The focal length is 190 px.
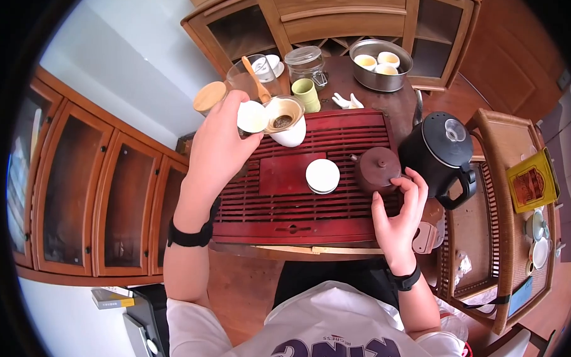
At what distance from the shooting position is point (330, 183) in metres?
0.294

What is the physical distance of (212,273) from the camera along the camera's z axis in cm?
109.8

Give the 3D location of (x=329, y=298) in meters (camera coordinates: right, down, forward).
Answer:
(0.088, 0.248, 0.336)

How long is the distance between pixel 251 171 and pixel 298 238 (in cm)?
17.6

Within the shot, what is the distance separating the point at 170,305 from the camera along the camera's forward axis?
209 millimetres

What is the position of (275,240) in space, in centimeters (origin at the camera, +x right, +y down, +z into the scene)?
(-2.1, 11.9, 36.2)

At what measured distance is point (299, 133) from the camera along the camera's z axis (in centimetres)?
37.3

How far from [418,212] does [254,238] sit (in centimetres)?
30.9

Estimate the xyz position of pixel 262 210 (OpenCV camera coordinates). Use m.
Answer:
(-0.048, 0.064, 0.386)

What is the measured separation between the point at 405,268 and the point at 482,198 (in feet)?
3.008

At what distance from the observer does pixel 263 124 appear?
0.892 feet

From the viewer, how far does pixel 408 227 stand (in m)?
0.232

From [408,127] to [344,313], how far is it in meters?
0.431

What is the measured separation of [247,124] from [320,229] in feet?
0.712

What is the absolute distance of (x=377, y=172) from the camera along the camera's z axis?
276 millimetres

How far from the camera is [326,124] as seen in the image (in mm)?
396

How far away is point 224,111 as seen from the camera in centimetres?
21.5
